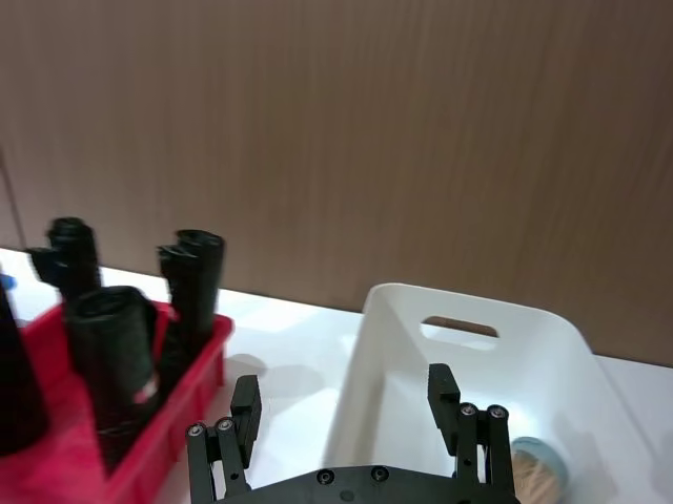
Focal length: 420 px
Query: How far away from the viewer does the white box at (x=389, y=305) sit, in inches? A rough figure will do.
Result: That's 17 inches.
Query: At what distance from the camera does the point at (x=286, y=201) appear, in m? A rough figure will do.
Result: Its depth is about 0.54 meters.
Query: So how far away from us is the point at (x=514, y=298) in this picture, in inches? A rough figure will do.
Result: 21 inches or so.
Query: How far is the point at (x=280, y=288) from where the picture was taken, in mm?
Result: The point at (x=280, y=288) sits about 594 millimeters away.
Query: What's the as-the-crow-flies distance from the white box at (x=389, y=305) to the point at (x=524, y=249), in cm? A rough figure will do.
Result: Somewhere around 20 centimeters.
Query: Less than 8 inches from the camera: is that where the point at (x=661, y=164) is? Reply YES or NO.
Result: NO
